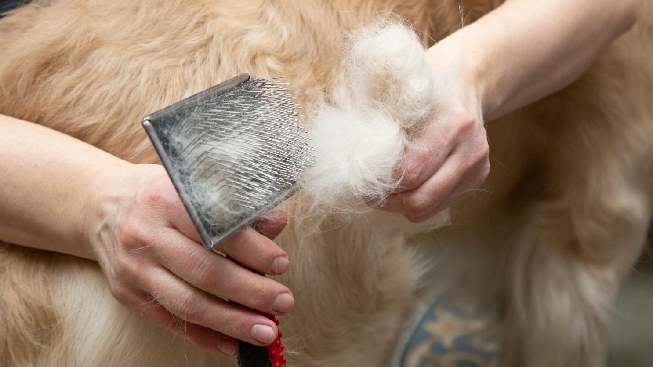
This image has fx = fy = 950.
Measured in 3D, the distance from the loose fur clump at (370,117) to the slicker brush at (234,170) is 10.1 centimetres.
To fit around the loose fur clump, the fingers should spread 5.2 centimetres.
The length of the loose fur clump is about 11.3 centimetres.
